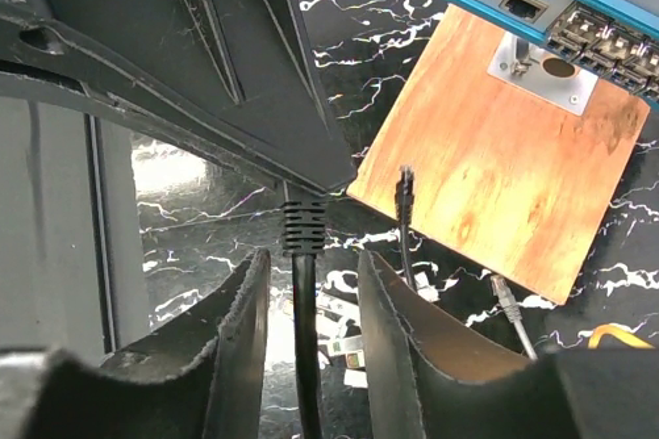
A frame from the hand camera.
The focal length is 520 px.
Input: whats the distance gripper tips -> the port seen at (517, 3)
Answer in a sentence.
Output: Distance is 0.14 m.
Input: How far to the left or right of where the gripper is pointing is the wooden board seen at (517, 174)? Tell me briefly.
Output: Looks like 0.19 m to the right.
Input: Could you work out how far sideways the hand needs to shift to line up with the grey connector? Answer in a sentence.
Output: That's 0.17 m to the right.
